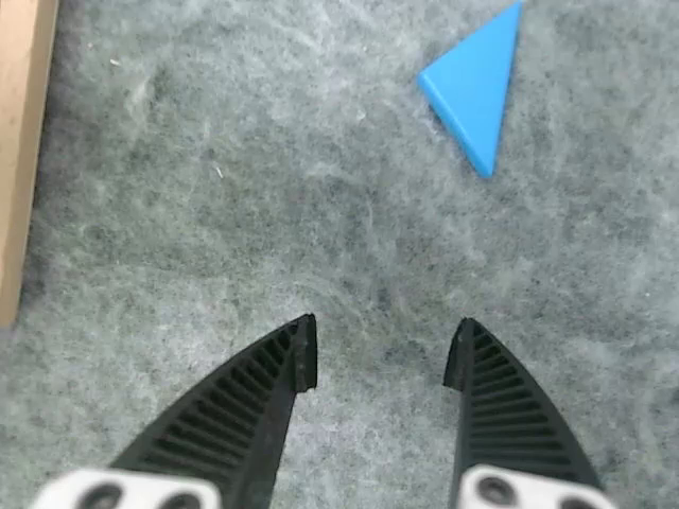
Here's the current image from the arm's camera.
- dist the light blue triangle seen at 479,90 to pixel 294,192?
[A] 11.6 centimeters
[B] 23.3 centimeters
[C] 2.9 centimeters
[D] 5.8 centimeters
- [D]
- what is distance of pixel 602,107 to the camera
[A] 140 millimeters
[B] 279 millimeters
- [A]
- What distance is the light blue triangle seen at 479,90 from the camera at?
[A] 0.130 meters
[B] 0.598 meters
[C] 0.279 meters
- [A]
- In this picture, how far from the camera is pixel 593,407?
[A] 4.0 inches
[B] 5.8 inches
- [B]
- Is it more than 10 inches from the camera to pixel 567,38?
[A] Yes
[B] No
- [B]
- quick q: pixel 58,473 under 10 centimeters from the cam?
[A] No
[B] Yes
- [A]
